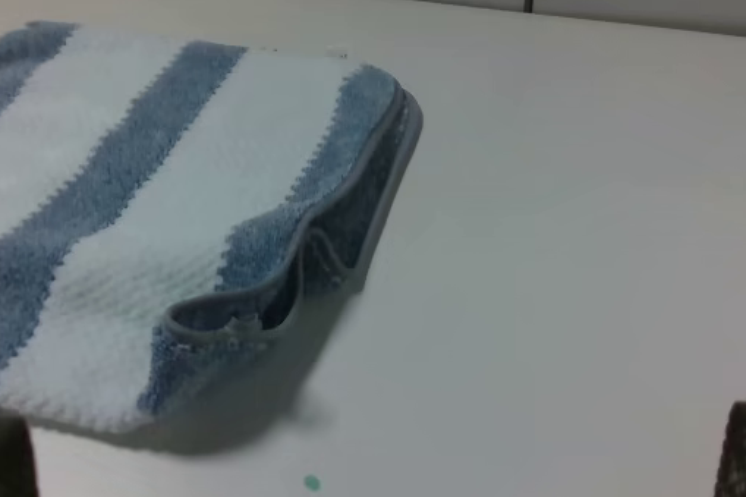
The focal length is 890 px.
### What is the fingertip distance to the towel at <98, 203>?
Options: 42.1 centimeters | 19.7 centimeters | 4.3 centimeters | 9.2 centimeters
42.1 centimeters

